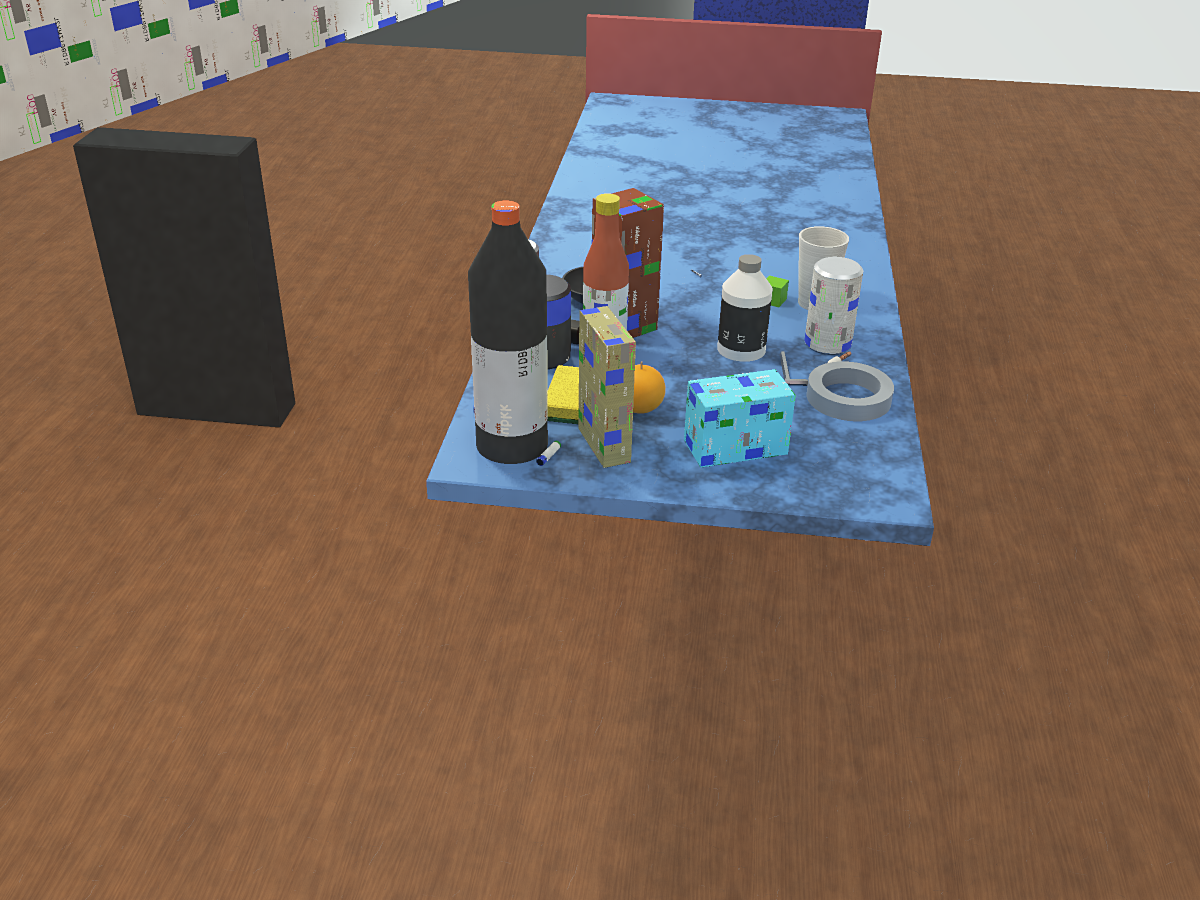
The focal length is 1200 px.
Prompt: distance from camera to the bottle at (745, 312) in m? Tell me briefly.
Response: Looks like 1.61 metres.

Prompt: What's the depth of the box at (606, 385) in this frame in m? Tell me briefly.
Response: About 1.37 metres.

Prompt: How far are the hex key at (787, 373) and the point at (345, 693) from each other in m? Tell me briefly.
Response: The distance is about 1.18 metres.

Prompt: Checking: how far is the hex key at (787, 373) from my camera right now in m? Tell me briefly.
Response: I'd say 1.61 metres.

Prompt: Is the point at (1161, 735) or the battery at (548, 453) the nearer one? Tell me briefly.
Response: Should be the battery at (548, 453).

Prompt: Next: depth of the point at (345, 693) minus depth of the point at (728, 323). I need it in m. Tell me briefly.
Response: The point at (345, 693) is 0.69 metres farther back.

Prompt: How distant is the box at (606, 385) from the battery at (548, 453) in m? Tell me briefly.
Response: They're about 0.13 metres apart.

